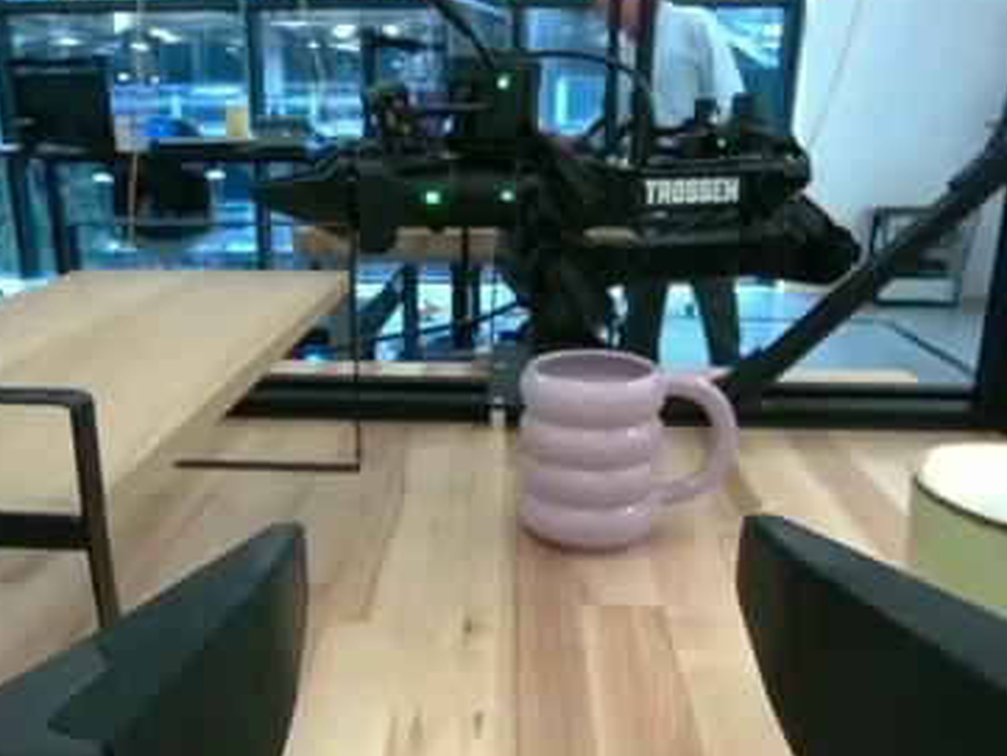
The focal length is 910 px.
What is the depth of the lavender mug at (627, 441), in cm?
57.4
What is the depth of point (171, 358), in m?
0.408
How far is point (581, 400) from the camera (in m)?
0.516
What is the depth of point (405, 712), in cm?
40.1
